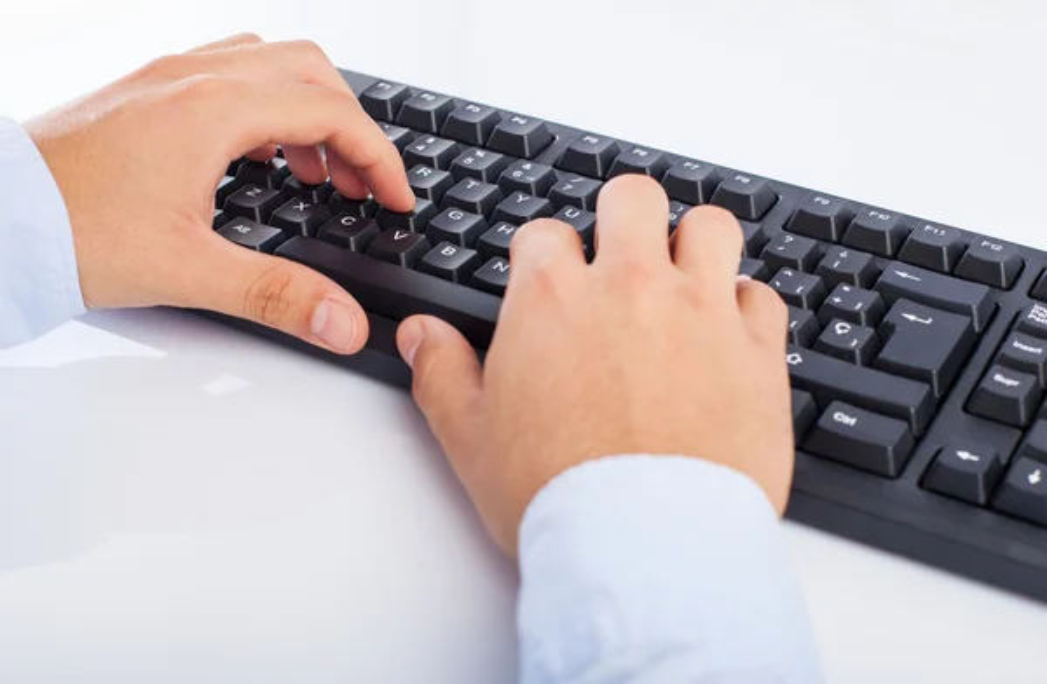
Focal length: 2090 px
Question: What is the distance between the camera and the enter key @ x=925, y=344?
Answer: approx. 22.2 inches

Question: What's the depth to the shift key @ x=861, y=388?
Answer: approx. 21.7 inches

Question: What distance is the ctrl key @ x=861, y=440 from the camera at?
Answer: approx. 21.1 inches

